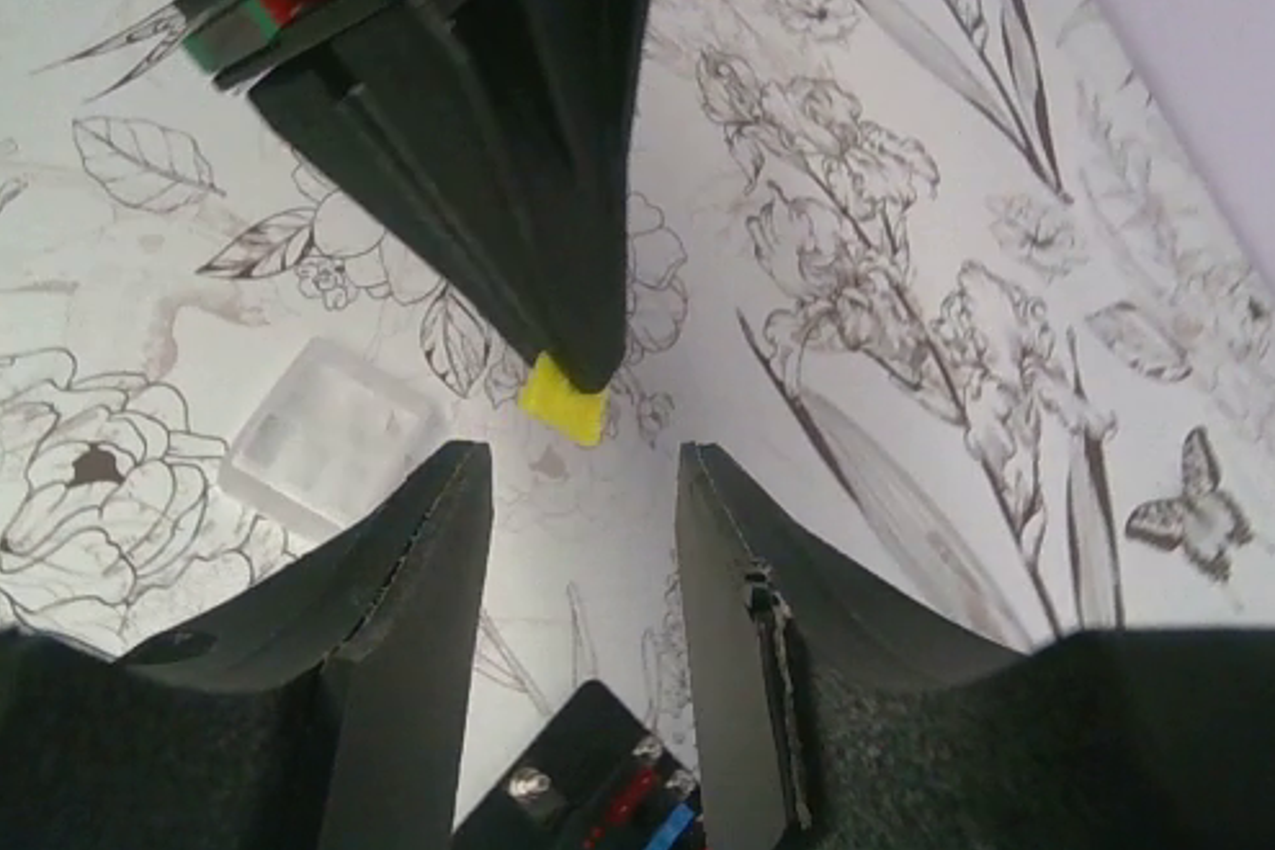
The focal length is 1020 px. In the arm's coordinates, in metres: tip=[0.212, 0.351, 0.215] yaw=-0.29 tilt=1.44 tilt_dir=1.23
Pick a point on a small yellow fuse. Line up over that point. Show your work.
Small yellow fuse: pixel (575, 413)
Where the gripper would land: (344, 725)
Offset right in the image ≈ 0.014 m
Offset up in the image ≈ 0.027 m
Image right, in the arm's axes = (cos(yaw), sin(yaw)) = (cos(-0.29), sin(-0.29)) = (0.958, -0.286)
Image up, in the arm's axes = (-sin(yaw), cos(yaw)) = (0.286, 0.958)
Move = offset right · image right + offset up · image up = 0.014 · (0.958, -0.286) + 0.027 · (0.286, 0.958) = (0.021, 0.022) m
New position = tip + move = (0.212, 0.351) + (0.021, 0.022) = (0.233, 0.373) m
Length of the move = √(0.021² + 0.022²) = 0.030 m
Lined up already (within 0.02 m)? 0.030 ≥ 0.02, so no
